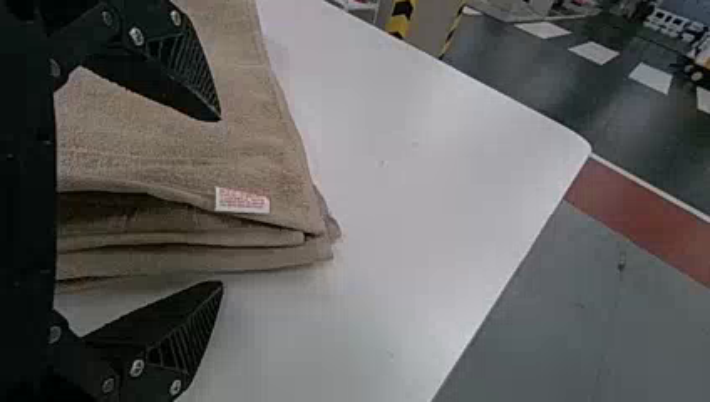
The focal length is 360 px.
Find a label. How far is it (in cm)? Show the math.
Position in the image: (243, 200)
Edge pixels: (215, 199), (270, 205)
Apparent span = sqrt((270 - 215)^2 + (205 - 199)^2) = 55 px
Physical span ≈ 3.0 cm
Depth = focal length * physical span / apparent span = 360 * 3.0 / 55 = 19.6 cm
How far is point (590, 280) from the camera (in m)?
1.584
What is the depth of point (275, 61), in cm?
42.3
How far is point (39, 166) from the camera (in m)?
0.102
